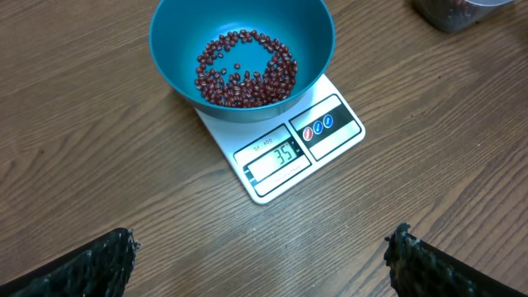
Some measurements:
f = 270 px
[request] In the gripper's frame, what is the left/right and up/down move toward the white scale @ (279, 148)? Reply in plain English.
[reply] The in-plane displacement from the gripper axis to the white scale @ (279, 148) amounts to 1.6 cm right and 5.6 cm down.
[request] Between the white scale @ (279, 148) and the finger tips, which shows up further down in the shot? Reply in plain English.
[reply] The finger tips are further down in the shot.
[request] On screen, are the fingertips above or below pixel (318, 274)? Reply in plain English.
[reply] In the image, the fingertips are above pixel (318, 274).
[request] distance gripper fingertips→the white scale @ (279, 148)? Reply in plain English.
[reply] Distance from the fingertips to the white scale: 20.2 cm.
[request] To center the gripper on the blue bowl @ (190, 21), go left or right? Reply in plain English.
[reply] The lateral correction needed for the blue bowl is to the left.
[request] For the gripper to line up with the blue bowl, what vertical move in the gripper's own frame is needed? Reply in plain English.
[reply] For the arm to point straight at the blue bowl, its up/down shift in the gripper's own frame is 6.9 cm up.
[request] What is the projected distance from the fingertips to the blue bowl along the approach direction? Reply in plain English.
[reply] Ignoring sideways offset, the blue bowl is ahead of the fingertips along the gripper's axis by 24.2 cm.
